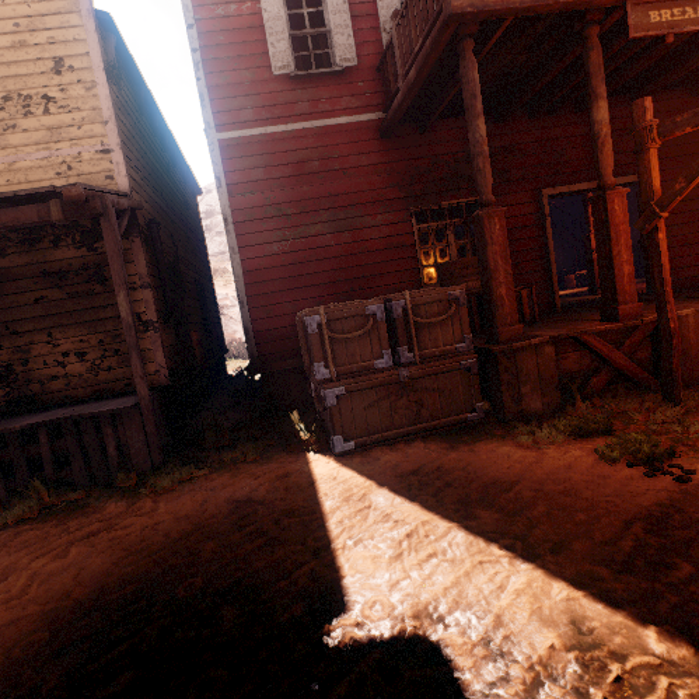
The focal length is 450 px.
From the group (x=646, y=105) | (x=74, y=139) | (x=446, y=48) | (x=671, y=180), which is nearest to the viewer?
(x=646, y=105)

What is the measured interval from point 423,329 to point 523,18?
12.9 ft

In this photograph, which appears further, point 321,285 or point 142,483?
point 321,285

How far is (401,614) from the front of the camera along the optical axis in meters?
2.53

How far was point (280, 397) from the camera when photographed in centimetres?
817

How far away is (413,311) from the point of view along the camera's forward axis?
226 inches

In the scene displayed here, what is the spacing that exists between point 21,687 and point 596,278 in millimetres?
13987

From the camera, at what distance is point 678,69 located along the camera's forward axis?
790cm

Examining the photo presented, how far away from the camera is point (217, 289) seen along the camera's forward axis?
3238cm

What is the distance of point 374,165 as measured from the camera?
26.7 feet

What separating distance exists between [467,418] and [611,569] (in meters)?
3.21

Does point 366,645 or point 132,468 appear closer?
point 366,645

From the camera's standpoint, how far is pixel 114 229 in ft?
18.4

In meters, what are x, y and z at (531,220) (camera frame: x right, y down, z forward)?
(3.39, -2.41, 8.70)

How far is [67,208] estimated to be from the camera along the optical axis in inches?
209

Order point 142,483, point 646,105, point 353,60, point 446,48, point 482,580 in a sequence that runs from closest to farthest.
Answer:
point 482,580, point 646,105, point 142,483, point 446,48, point 353,60

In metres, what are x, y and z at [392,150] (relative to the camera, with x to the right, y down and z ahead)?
(0.75, -3.56, 8.17)

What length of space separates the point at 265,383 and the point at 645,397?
567 centimetres

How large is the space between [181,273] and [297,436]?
21.4 ft

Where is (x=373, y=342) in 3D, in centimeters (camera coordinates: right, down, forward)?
(28, -8, 563)

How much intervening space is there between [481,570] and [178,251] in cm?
1019

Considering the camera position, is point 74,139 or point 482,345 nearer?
point 482,345

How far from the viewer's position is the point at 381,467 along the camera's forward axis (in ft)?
16.0
